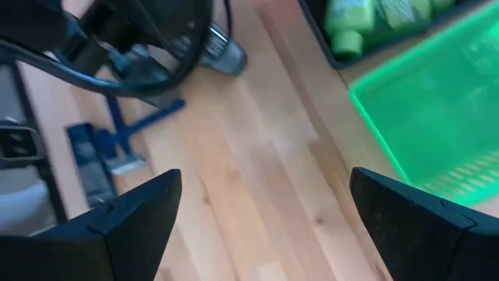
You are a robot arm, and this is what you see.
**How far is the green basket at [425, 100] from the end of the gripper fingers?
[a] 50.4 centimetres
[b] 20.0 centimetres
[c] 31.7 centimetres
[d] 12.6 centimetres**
b

